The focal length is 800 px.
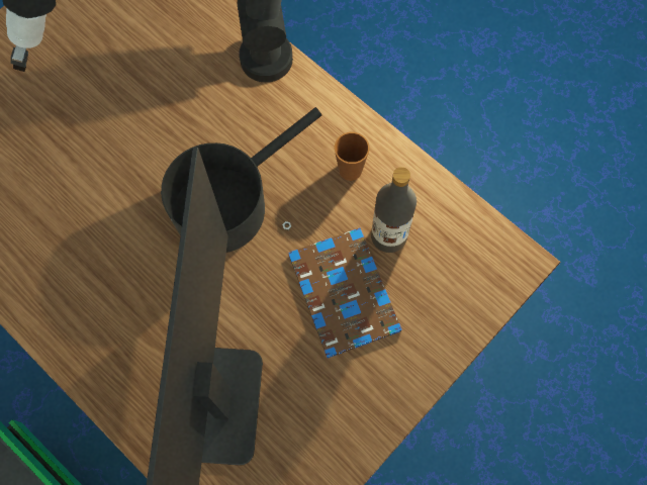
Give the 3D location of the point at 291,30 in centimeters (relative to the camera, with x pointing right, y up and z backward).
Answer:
(-10.7, 70.8, -268.2)

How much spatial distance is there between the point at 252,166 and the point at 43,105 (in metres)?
0.521

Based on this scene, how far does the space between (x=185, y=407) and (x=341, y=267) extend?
513 mm

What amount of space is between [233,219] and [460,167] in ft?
3.453

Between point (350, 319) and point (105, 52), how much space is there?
83.5 centimetres

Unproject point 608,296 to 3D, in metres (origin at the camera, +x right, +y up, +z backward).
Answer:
(0.839, -0.159, -2.363)

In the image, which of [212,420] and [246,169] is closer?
[212,420]

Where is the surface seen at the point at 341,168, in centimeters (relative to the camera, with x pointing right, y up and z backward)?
(3.7, 15.4, -165.8)

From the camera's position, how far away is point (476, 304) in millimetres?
1616

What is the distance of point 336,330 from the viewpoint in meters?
1.585

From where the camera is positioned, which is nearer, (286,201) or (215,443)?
(215,443)

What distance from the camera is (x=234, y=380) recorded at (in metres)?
1.557

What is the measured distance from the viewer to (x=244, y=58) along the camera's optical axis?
1774 millimetres

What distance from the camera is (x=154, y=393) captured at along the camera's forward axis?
1559 mm

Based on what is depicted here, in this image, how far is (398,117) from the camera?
256.9 cm

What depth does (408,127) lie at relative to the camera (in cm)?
255.6

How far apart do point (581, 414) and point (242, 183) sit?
1.212 metres

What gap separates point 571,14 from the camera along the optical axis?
8.851ft

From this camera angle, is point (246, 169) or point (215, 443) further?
point (246, 169)

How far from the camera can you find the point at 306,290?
5.293 ft

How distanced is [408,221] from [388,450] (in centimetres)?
43.5
